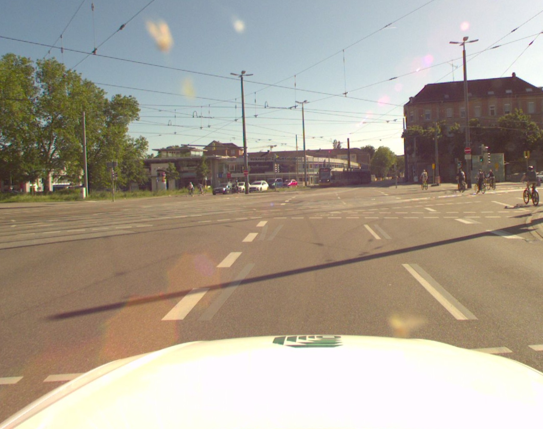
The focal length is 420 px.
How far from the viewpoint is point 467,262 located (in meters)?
7.48

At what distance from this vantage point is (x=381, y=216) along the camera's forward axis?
16.0m

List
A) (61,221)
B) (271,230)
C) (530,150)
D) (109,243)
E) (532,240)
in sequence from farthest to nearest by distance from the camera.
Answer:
(530,150) → (61,221) → (271,230) → (109,243) → (532,240)

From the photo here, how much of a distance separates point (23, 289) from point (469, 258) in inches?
300

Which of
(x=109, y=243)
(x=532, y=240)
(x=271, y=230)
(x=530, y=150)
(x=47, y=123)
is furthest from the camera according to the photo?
(x=47, y=123)

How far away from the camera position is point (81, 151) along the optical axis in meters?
60.8

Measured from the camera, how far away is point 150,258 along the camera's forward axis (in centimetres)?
902

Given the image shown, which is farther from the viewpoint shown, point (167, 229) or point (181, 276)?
point (167, 229)

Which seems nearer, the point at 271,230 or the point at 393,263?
the point at 393,263

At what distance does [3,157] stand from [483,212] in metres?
68.6

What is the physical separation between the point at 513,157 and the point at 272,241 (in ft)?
228

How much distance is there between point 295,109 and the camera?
76.5 feet

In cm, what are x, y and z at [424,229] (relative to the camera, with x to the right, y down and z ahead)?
(453, 43, 1200)

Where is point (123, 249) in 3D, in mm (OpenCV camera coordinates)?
(-3428, 770, 10212)

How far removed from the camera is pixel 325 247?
31.5ft

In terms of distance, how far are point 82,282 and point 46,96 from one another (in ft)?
206

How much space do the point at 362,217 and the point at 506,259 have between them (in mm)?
8071

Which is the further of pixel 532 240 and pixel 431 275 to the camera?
pixel 532 240

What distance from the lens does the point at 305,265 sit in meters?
7.84

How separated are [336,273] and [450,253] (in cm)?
295

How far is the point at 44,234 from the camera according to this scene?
14.0 meters

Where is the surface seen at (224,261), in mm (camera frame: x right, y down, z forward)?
(-896, 886, 8476)

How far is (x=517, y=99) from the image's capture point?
237 feet
